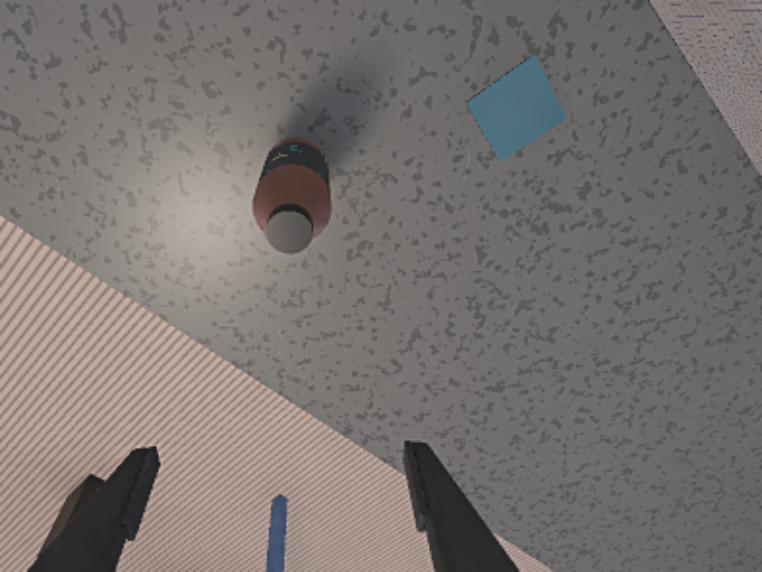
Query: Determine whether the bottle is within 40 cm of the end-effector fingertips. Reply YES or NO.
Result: YES
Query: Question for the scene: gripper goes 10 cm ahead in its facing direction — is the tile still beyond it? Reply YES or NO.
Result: YES
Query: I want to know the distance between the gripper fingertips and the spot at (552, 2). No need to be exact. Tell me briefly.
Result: My estimate: 39 cm.
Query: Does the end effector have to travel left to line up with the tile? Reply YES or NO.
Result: NO
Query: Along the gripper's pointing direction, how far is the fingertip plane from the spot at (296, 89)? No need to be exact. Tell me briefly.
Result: About 31 cm, forward only.
